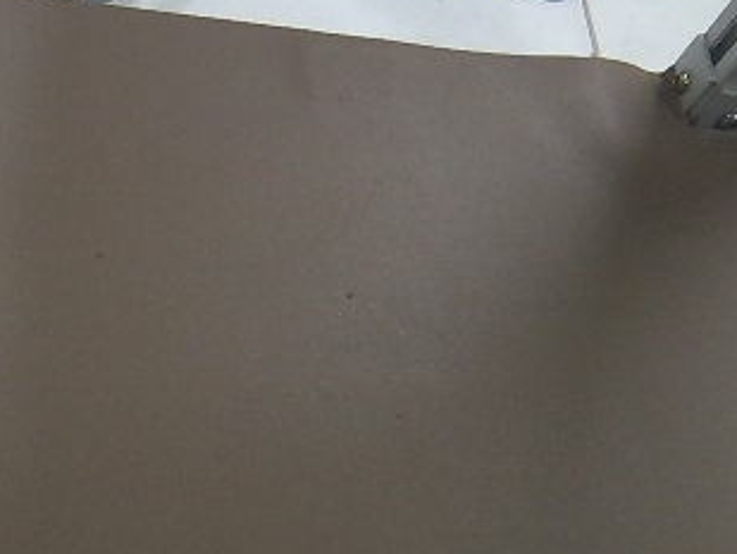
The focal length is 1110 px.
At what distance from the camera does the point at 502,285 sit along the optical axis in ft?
1.394

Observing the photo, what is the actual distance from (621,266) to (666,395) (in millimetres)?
56

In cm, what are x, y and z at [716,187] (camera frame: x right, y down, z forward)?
(14.5, -3.7, 48.4)

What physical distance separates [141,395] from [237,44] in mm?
160

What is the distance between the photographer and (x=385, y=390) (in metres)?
0.386

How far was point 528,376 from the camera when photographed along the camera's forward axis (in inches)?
16.03

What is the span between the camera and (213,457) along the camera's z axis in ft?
1.160

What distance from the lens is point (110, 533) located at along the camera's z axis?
33.0cm

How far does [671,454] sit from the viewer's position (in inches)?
16.06

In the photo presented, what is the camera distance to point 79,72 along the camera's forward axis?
41.6 cm

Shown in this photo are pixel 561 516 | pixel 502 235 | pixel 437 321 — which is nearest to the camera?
pixel 561 516

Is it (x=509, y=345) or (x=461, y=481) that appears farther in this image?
(x=509, y=345)

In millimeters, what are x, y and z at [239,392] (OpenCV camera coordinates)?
(-43, 39, 368)

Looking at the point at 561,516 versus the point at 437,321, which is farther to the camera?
the point at 437,321

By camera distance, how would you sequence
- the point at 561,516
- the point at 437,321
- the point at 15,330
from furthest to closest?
the point at 437,321
the point at 561,516
the point at 15,330

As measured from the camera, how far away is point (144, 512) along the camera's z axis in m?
0.337

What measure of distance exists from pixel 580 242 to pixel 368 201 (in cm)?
8.7

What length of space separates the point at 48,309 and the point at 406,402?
0.415 feet

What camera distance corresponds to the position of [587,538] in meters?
0.380

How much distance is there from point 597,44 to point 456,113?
245 mm

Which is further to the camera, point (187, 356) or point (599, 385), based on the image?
point (599, 385)

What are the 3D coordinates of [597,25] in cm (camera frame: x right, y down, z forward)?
(13.4, -14.8, 68.4)

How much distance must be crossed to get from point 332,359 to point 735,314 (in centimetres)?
17.0
